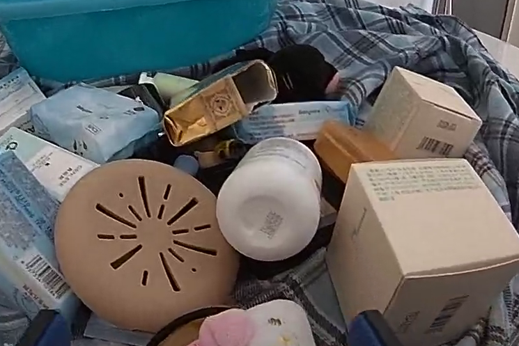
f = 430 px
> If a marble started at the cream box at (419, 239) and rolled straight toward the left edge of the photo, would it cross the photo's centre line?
yes
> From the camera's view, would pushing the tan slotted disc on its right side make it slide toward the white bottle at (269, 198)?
no
